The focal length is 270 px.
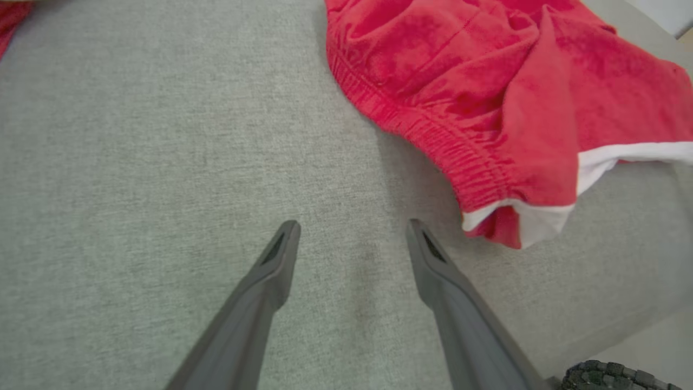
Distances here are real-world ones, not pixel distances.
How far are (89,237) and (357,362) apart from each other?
0.124m

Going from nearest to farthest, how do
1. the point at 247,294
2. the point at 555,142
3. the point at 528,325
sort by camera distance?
1. the point at 247,294
2. the point at 555,142
3. the point at 528,325

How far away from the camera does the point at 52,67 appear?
135mm

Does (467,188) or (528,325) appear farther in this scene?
(528,325)

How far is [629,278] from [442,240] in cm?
14.1

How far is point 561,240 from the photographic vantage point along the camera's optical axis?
0.158 m

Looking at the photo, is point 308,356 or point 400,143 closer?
point 308,356

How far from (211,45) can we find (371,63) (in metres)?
0.098

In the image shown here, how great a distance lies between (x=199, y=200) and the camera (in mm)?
119

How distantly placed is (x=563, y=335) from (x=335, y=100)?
18.3 cm

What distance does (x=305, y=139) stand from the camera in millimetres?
140

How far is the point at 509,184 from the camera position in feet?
0.350

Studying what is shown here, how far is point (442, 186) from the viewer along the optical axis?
0.482 ft

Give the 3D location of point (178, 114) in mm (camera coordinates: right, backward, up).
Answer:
(-83, -134, 37)

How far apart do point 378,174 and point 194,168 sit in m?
0.089

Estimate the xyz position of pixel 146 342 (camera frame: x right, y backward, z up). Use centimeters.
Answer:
(-7.5, -9.8, -5.9)

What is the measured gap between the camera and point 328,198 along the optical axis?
0.428 feet

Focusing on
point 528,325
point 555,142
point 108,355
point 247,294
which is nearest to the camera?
point 247,294

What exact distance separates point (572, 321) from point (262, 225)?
179 millimetres

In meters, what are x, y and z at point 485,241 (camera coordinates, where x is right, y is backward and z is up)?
(0.077, -0.145, -0.030)

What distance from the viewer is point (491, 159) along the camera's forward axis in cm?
10.8

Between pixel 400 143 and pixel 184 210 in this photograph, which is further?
pixel 400 143

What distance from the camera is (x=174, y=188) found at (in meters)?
0.119
